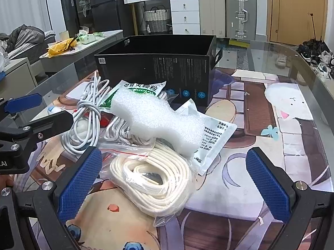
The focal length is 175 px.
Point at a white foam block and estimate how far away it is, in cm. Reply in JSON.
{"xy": [157, 116], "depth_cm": 15.6}
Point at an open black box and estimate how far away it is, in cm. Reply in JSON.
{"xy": [157, 62], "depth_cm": 22.6}
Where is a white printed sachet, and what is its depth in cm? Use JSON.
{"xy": [212, 139], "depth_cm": 17.5}
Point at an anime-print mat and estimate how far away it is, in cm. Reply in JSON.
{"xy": [251, 125], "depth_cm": 20.3}
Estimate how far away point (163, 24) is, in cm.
208.4
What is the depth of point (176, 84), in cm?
23.7
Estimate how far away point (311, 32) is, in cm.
176.7
